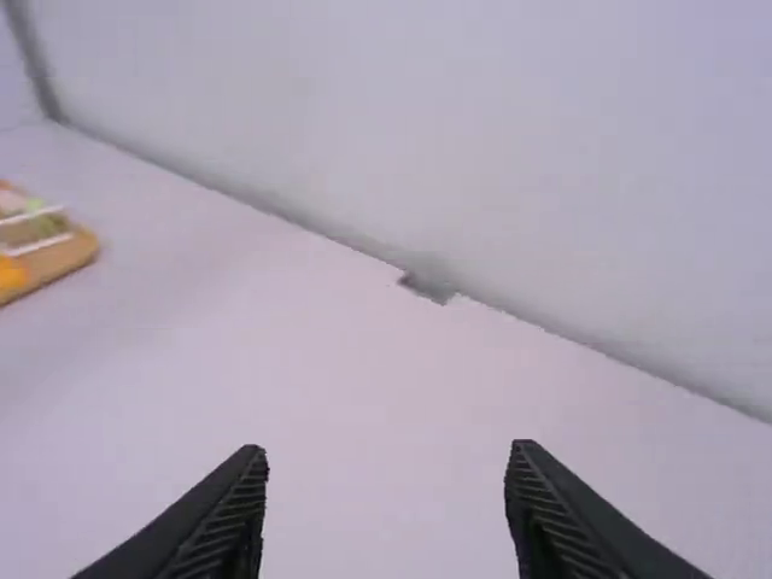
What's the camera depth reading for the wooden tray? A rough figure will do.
roughly 0.53 meters

